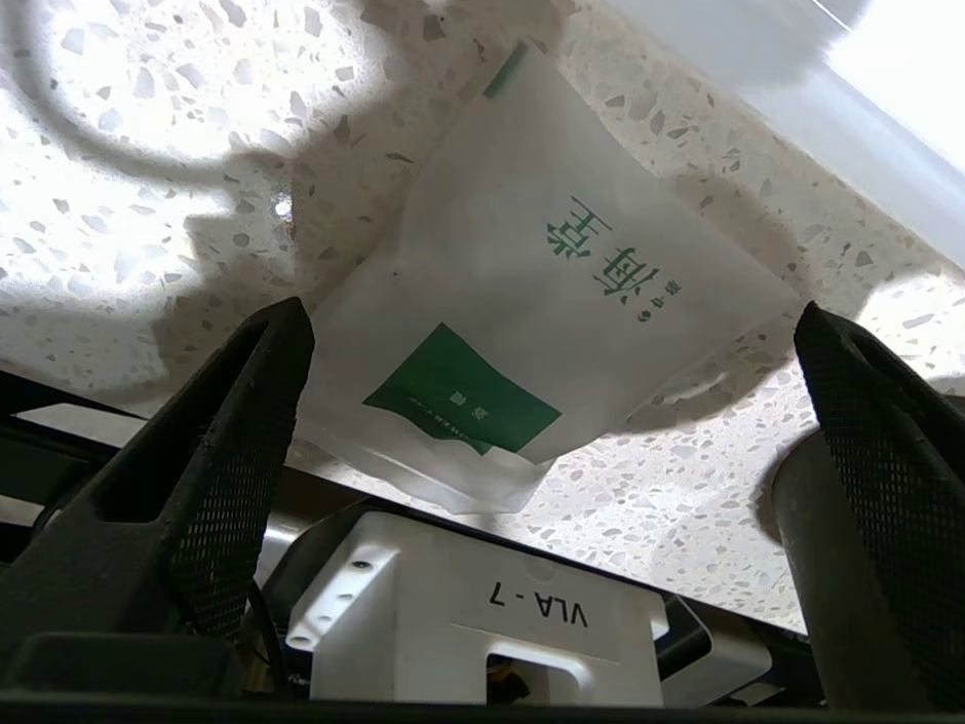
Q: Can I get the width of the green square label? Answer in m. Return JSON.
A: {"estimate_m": 0.031}
